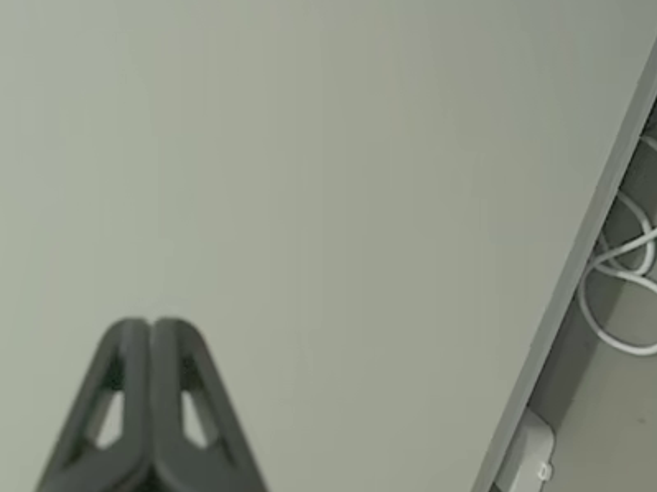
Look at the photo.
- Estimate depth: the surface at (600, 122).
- The surface at (600, 122) sits about 77.2 centimetres away.
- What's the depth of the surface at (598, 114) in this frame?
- I'd say 76.9 centimetres.
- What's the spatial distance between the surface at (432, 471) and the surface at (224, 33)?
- Close to 53.5 centimetres.
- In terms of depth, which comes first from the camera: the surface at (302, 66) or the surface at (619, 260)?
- The surface at (302, 66), by the look of it.
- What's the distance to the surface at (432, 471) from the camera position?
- 92.1 centimetres or so.
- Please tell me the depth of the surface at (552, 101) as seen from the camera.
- That's 75.4 centimetres.
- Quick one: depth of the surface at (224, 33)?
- Maybe 66.7 centimetres.
